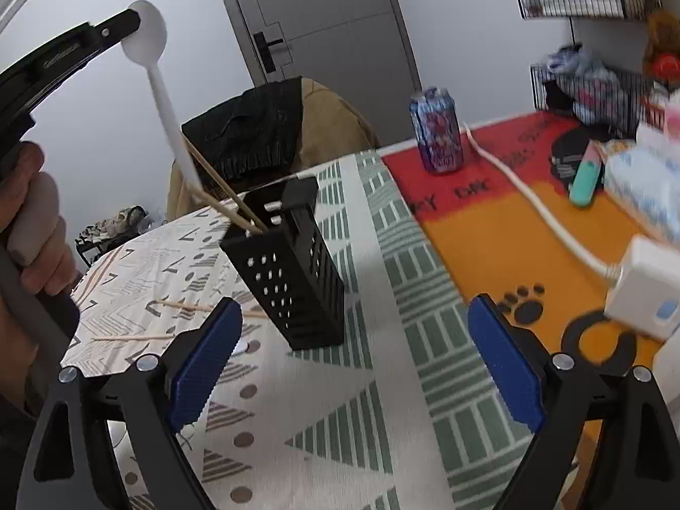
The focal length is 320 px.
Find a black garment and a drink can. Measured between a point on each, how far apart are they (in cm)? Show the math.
Black garment: pixel (250, 135), depth ~ 63.8 cm
Drink can: pixel (435, 135), depth ~ 41.0 cm
Difference across the image ~ 33.6 cm
Depth difference = 63.8 - 41.0 = 22.8 cm
Distance = sqrt(difference across the image**2 + depth difference**2) = sqrt(33.6**2 + 22.8**2) = 40.6 cm
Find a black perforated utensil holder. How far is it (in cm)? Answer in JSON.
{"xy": [292, 263], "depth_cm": 20.0}
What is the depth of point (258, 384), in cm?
22.8
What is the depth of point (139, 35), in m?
0.16
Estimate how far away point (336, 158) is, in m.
0.64
